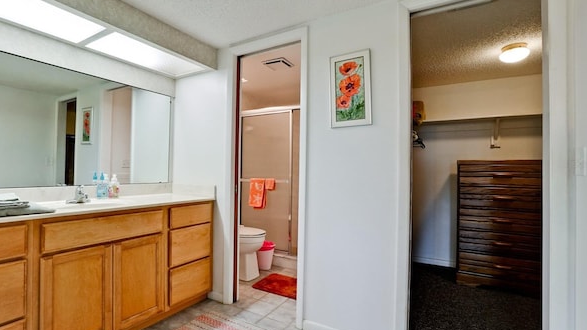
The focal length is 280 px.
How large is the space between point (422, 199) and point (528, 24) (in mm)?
2085

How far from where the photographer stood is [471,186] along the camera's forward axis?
2872 millimetres

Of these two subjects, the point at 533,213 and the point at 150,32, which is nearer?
the point at 150,32

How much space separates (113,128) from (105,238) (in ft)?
3.32

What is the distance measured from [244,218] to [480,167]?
2.71 m

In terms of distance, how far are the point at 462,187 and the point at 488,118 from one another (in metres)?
0.90

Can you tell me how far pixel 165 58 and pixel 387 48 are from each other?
1.62 metres

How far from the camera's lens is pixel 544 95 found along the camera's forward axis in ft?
4.73

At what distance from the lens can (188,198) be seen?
7.33ft

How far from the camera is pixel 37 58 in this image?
67.9 inches

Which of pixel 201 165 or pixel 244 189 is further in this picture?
pixel 244 189

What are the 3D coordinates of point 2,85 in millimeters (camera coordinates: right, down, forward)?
(-1749, -478, 1644)

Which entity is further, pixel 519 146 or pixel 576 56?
pixel 519 146

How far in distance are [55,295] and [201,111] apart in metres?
1.58

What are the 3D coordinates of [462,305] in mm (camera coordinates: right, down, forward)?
(1388, 1156, 2381)

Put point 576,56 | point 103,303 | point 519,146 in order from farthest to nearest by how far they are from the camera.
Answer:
point 519,146 > point 103,303 > point 576,56

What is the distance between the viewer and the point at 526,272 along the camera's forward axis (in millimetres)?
2634

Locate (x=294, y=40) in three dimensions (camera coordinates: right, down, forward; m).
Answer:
(0.00, -0.90, 2.04)

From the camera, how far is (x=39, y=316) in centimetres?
133

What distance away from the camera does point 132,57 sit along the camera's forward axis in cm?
212

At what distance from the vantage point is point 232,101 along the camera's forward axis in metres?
2.30

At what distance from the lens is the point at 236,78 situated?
234 cm

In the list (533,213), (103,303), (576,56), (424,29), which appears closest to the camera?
(576,56)
